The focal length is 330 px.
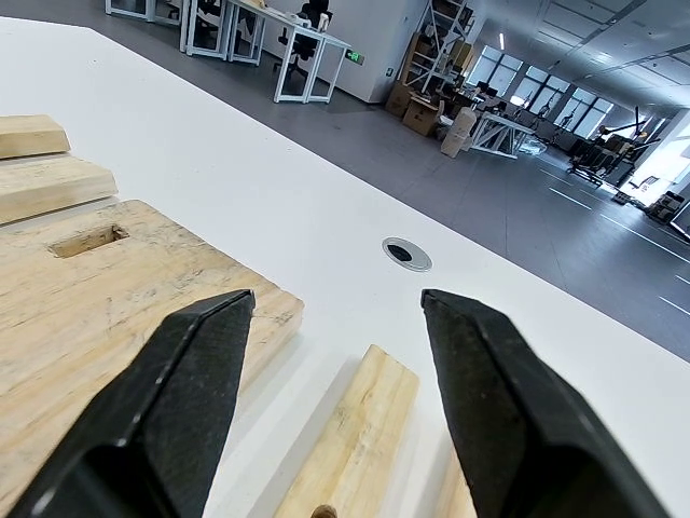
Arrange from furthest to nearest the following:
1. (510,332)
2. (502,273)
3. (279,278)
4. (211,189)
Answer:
(502,273) → (211,189) → (279,278) → (510,332)

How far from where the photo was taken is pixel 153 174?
11.75 inches

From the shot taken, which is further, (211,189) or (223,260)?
(211,189)

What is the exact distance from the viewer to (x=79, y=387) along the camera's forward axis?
0.402 feet

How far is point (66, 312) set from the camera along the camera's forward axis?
143 mm

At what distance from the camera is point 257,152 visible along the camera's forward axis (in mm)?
415

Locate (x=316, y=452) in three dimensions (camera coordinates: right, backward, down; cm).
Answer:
(-1.1, -14.0, 7.4)

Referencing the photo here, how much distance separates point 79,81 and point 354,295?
429mm

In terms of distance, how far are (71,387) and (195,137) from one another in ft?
1.12

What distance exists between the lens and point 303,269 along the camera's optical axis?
27.1 cm

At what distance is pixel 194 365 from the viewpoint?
0.07m

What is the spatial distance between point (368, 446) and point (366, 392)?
0.03m

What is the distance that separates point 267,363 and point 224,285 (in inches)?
1.99

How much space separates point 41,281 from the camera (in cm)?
15.0

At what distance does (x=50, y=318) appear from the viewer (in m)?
0.14

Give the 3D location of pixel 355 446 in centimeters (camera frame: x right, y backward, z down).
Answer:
(0.6, -14.7, 7.4)

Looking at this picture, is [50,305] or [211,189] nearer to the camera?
[50,305]
